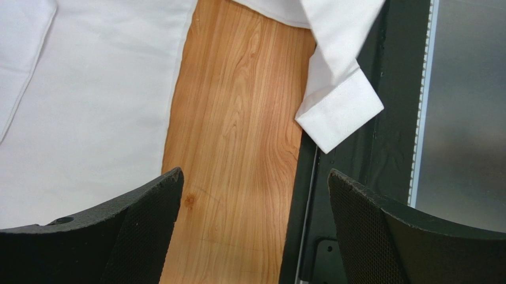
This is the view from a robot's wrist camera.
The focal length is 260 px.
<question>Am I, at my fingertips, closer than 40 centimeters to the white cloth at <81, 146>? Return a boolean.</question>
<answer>true</answer>
